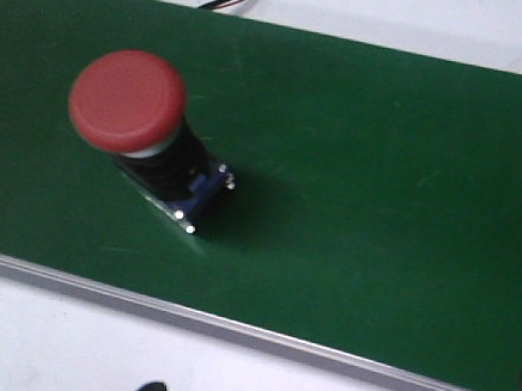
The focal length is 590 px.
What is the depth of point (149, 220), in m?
0.26
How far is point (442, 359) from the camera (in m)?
0.23
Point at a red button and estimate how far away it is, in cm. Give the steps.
Location: (128, 95)
Opposite edges: (70, 101), (184, 101)
Size in pixels = 184 - 70 = 114 px
Real size ≈ 3.6 cm
Distance = focal length * real size / size in pixels = 590 * 3.6 / 114 = 18.6 cm
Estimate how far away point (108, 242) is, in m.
0.26
